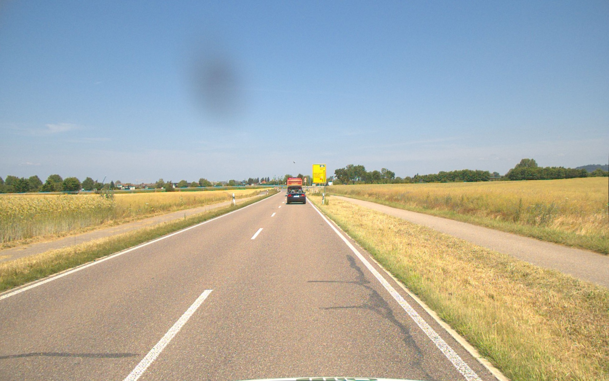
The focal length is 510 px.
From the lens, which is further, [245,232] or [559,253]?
[245,232]

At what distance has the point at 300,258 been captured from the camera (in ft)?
36.3

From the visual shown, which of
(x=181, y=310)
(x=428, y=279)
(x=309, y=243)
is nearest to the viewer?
(x=181, y=310)

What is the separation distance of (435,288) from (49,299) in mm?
5530

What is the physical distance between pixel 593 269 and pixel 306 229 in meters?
10.1

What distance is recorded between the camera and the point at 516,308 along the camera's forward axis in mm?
6463

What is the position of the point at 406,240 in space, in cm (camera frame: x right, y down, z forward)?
(294, 153, 1556)

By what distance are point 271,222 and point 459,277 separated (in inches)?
568

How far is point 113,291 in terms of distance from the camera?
7.55m

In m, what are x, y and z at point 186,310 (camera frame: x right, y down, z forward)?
(-1.54, 1.47, 6.41)

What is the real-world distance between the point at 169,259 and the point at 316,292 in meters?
4.87

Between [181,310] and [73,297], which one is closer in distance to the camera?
[181,310]

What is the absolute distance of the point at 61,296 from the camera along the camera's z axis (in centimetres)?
739

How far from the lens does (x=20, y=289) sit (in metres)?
8.07

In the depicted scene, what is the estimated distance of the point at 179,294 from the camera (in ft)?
24.4

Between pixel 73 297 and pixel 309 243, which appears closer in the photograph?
pixel 73 297

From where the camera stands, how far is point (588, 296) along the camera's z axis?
7.92 m

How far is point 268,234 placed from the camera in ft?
54.7

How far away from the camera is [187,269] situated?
9643 mm

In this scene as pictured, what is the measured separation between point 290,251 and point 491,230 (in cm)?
1010

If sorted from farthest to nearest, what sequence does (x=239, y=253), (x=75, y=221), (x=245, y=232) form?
(x=75, y=221) > (x=245, y=232) > (x=239, y=253)

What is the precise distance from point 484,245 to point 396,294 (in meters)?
7.54

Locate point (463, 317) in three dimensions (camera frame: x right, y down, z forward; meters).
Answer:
(1.78, 1.42, 5.90)
